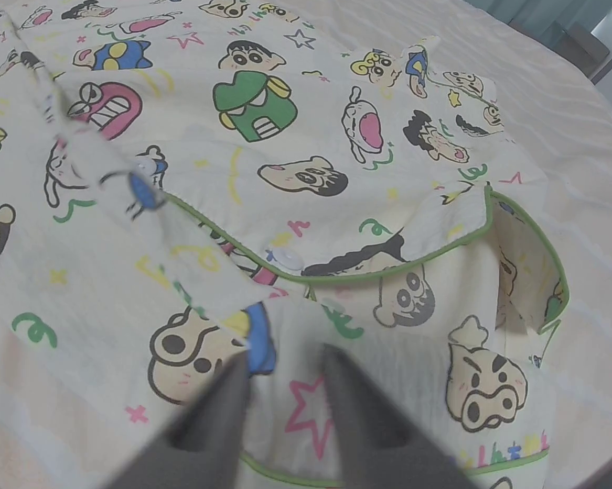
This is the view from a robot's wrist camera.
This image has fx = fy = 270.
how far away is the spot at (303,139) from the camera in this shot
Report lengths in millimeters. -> 165
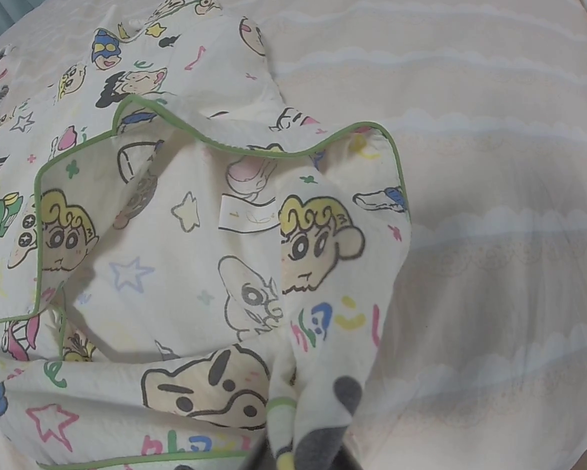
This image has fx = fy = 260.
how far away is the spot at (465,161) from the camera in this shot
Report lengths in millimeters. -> 158
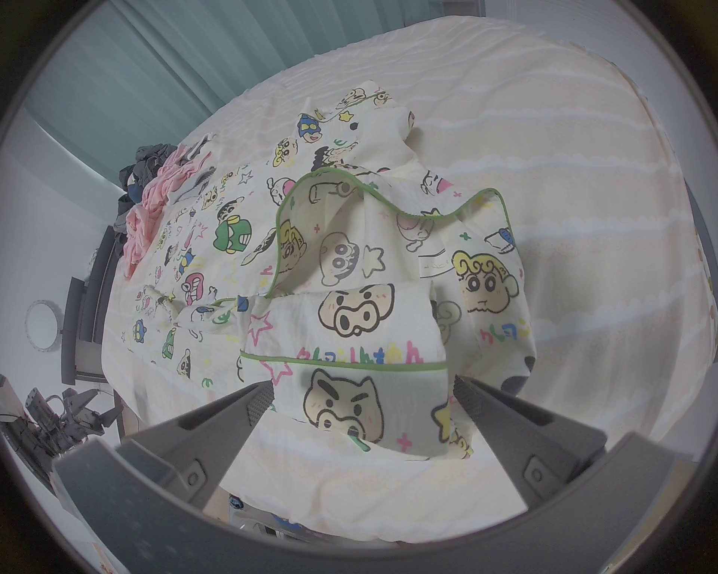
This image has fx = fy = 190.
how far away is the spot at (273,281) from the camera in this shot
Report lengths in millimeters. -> 144
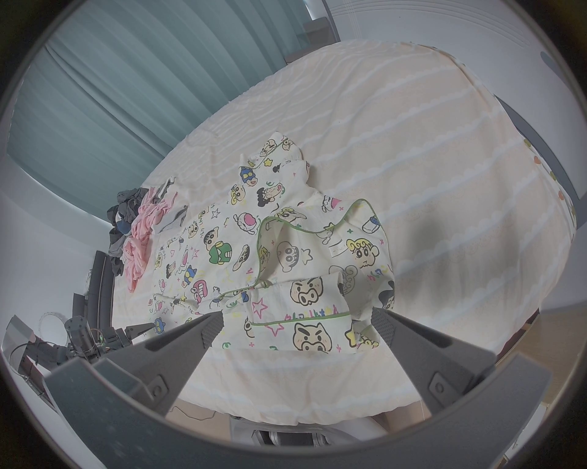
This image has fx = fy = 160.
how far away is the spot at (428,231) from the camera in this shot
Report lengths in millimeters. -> 170
